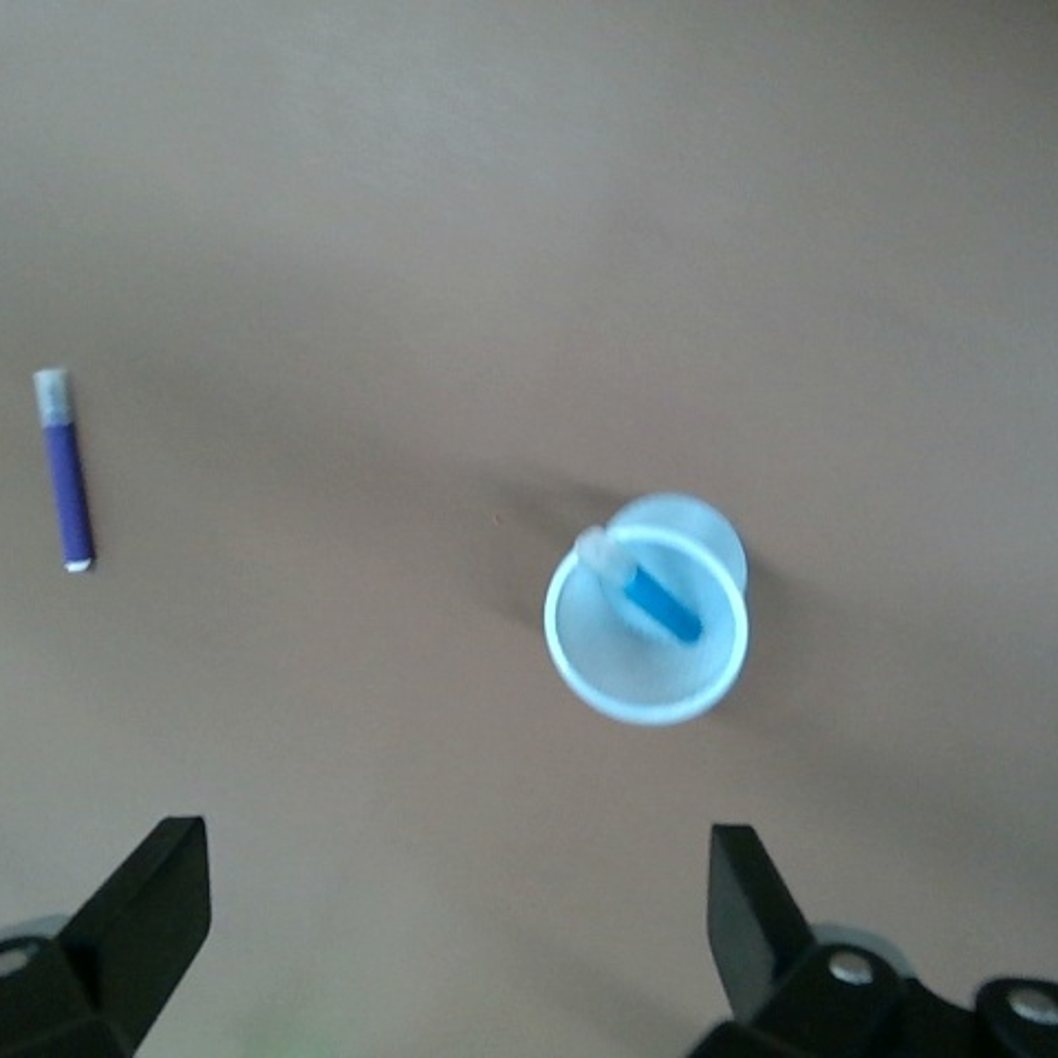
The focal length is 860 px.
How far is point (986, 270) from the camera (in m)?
0.393
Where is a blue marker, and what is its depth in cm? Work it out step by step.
Location: (56, 402)
Edge pixels: (48, 369), (82, 569)
Size in the image = √((82 − 48)² + (569 − 369)²) = 203 px
Real size ≈ 13.2 cm
Distance from the camera = focal length × real size / size in the image = 860 × 13.2 / 203 = 55.9 cm
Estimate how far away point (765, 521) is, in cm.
44.6
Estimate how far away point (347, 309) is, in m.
0.485
